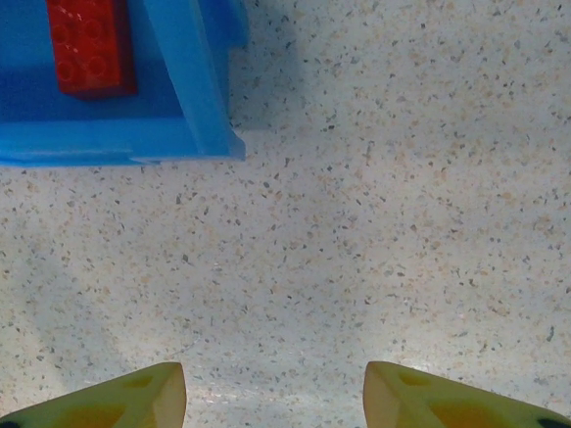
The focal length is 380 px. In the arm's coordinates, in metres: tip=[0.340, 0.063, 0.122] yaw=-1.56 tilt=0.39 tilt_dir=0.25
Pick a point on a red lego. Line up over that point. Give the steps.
Red lego: pixel (91, 36)
Going straight down, the gripper lands at: (293, 288)
Gap right in the image ~ -0.092 m
Gap up in the image ~ 0.123 m
Image right, in the arm's axes = (cos(yaw), sin(yaw)) = (cos(-1.56), sin(-1.56)) = (0.011, -1.000)
Image up, in the arm's axes = (-sin(yaw), cos(yaw)) = (1.000, 0.011)
Move = gap right * image right + gap up * image up = -0.092 * (0.011, -1.000) + 0.123 * (1.000, 0.011) = (0.122, 0.093) m
New position = tip + move = (0.340, 0.063) + (0.122, 0.093) = (0.462, 0.156) m
Distance to move = sqrt(0.122**2 + 0.093**2) = 0.153 m
Lined up to begin with (within 0.02 m)? 0.153 >= 0.02, so no
